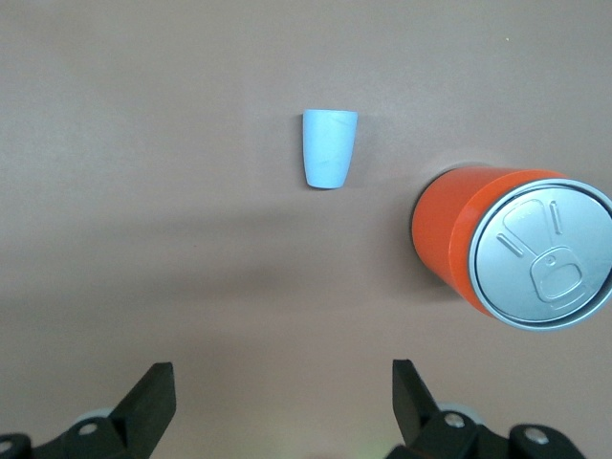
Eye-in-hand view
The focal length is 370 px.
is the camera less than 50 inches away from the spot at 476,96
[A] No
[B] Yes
B
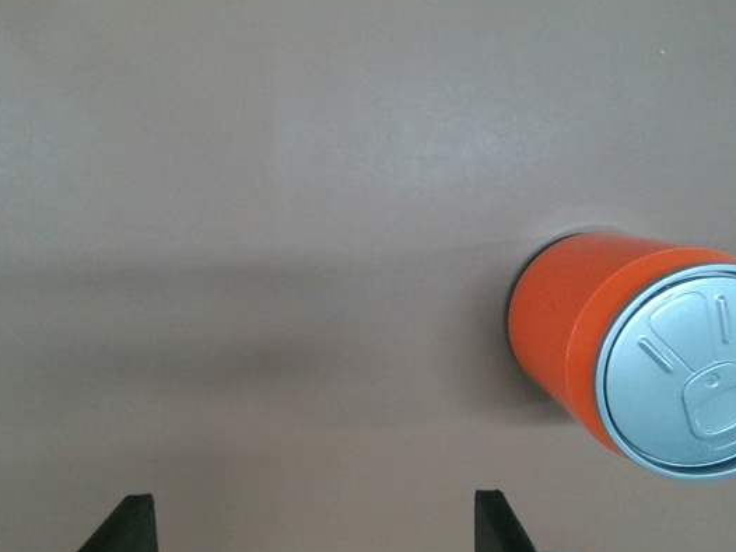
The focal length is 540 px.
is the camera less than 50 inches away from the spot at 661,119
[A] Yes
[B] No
A
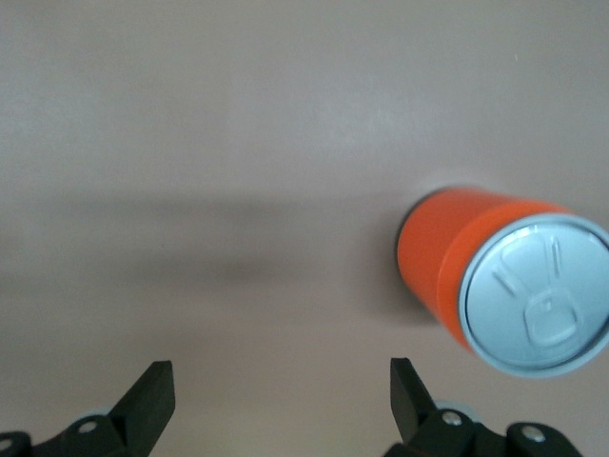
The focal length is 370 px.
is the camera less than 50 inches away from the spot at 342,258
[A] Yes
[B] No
A
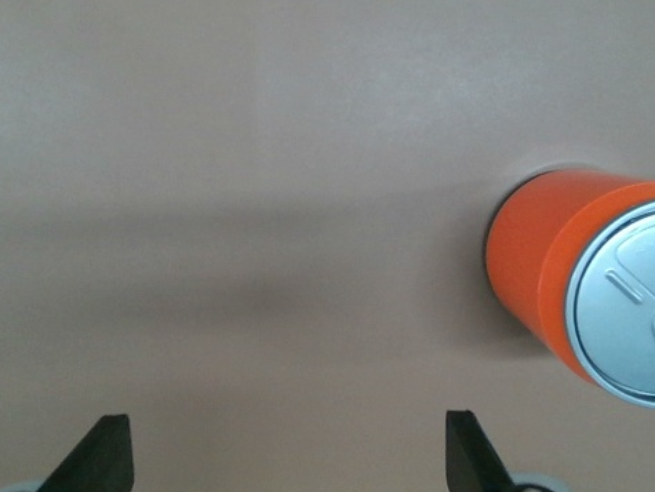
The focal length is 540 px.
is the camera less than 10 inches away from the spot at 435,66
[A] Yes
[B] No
B
